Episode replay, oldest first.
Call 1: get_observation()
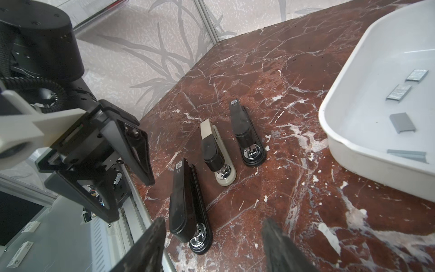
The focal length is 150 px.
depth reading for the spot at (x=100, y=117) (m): 0.17
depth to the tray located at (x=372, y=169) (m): 0.15
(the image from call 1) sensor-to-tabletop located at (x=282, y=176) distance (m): 0.22
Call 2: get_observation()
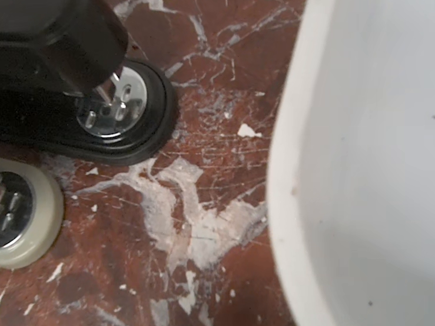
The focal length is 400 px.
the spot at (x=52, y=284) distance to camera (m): 0.14
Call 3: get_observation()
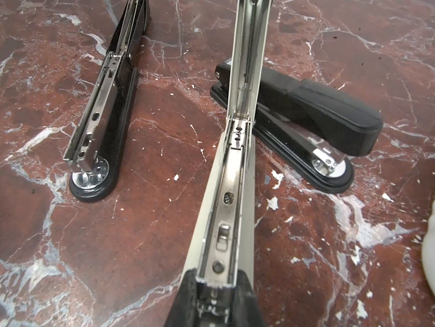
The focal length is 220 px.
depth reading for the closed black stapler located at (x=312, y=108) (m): 0.15
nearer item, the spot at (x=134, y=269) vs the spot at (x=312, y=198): spot at (x=134, y=269)
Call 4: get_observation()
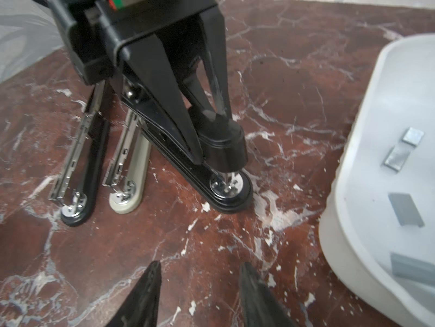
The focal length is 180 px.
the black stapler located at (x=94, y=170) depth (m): 0.22
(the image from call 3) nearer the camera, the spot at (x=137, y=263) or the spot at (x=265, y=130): spot at (x=137, y=263)
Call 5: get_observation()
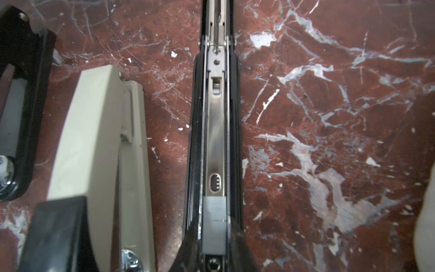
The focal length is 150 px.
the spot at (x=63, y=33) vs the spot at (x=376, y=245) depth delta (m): 0.06
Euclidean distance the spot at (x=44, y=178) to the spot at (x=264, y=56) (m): 0.21
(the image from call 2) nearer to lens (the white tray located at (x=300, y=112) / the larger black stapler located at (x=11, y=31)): white tray
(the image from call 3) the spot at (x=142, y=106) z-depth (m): 0.23
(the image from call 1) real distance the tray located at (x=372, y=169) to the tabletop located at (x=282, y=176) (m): 0.09
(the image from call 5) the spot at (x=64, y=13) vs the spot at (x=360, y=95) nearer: spot at (x=360, y=95)
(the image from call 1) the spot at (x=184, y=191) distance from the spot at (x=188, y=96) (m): 0.41
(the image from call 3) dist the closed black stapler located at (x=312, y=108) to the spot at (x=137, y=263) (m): 0.16
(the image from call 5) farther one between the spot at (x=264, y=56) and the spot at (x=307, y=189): spot at (x=264, y=56)
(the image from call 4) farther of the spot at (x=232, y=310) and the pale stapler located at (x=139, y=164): pale stapler located at (x=139, y=164)
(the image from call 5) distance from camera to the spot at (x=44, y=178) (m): 0.13
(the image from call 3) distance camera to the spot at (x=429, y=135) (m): 0.22
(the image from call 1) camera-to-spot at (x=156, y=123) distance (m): 0.57
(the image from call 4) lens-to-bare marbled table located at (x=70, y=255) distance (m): 0.17
